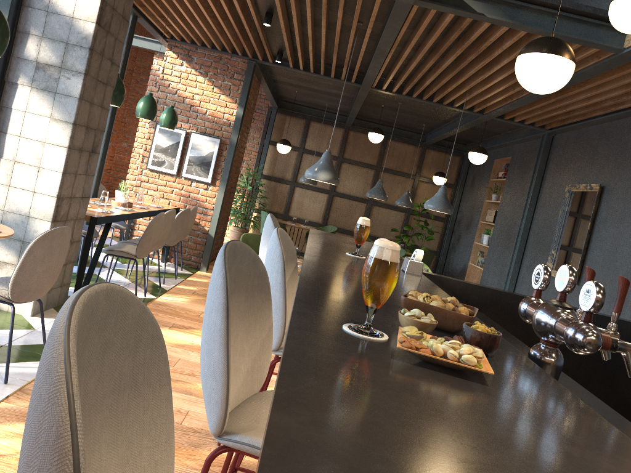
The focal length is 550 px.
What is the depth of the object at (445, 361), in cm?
103.4
